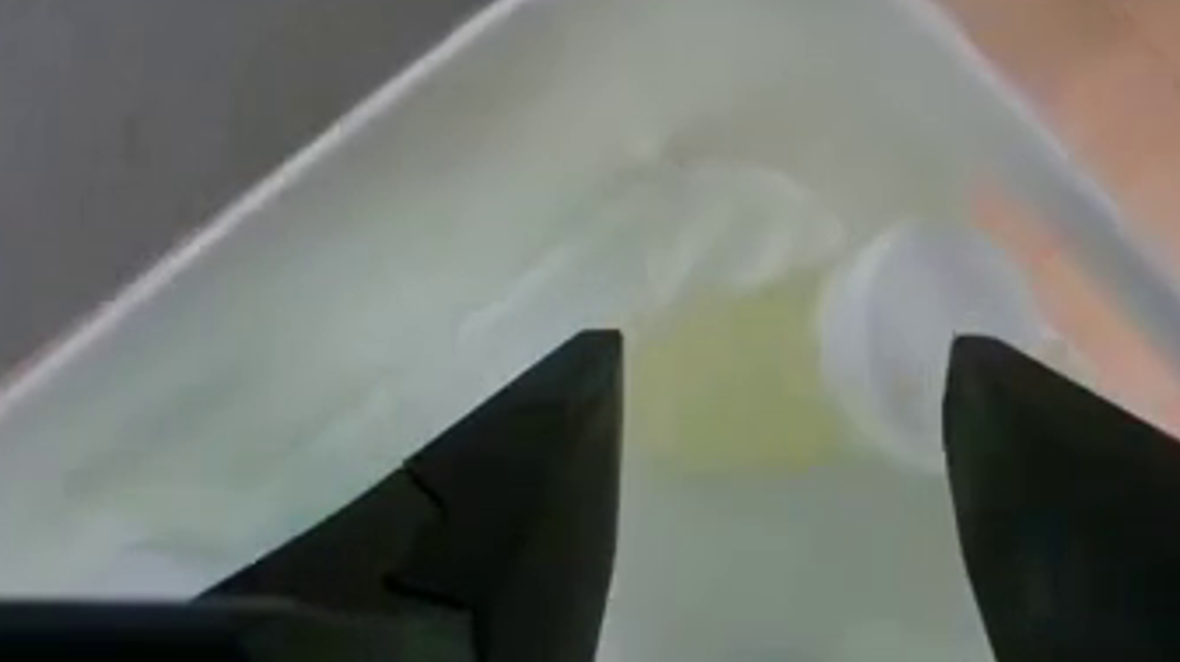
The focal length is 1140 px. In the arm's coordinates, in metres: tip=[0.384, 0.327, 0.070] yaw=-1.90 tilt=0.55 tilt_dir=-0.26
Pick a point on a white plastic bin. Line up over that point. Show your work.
White plastic bin: at (712, 78)
Where the gripper would land: (772, 408)
Gap right in the picture ≈ -0.008 m
Gap up in the picture ≈ 0.043 m
Picture right, in the arm's axes = (cos(yaw), sin(yaw)) = (cos(-1.90), sin(-1.90)) = (-0.323, -0.946)
Picture up, in the arm's axes = (-sin(yaw), cos(yaw)) = (0.946, -0.323)
Move = gap right × picture right + gap up × picture up = -0.008 × (-0.323, -0.946) + 0.043 × (0.946, -0.323) = (0.043, -0.006) m
Goal = tip + move = (0.384, 0.327) + (0.043, -0.006) = (0.427, 0.321) m
Length of the move = √(0.043² + (-0.006)²) = 0.043 m
Already lined up (within 0.02 m)? 0.043 ≥ 0.02, so no
